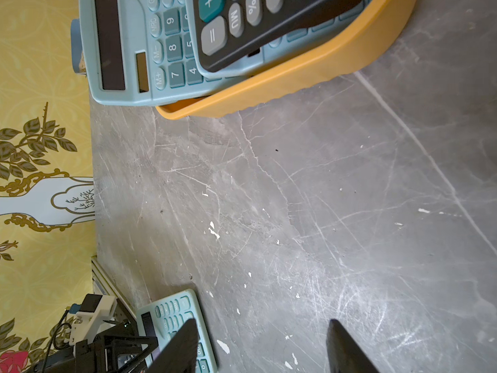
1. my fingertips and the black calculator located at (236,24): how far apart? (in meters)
0.164 meters
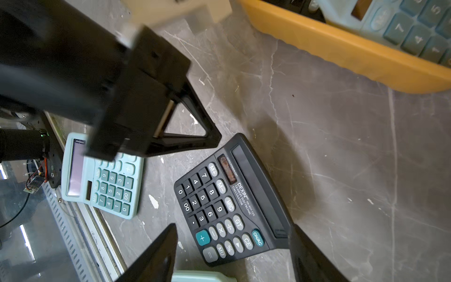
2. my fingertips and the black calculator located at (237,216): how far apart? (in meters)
0.093 meters
